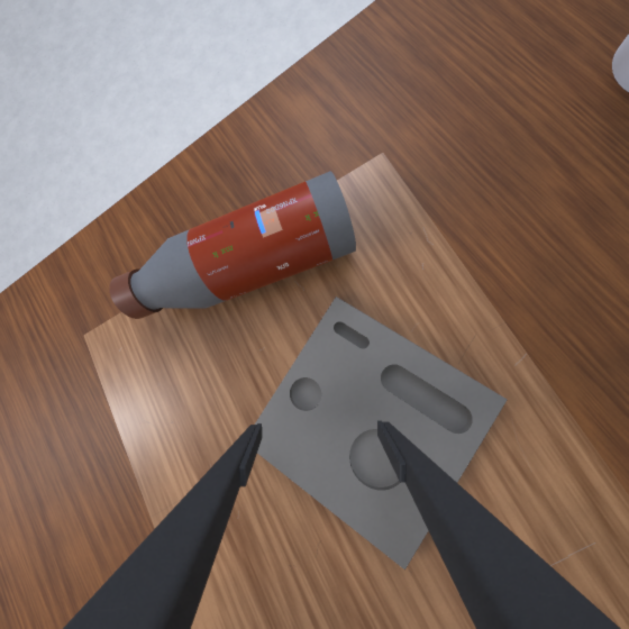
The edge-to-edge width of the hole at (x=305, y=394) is 0.02 meters.
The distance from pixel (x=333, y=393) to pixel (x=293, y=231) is 0.10 meters.
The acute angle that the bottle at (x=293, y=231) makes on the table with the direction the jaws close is 18 degrees.
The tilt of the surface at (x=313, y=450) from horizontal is 0 degrees.
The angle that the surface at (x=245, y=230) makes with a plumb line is 87 degrees.
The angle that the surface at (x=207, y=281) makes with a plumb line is 45 degrees.
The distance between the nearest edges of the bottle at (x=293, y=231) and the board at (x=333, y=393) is 0.02 meters.
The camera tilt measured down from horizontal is 79 degrees.
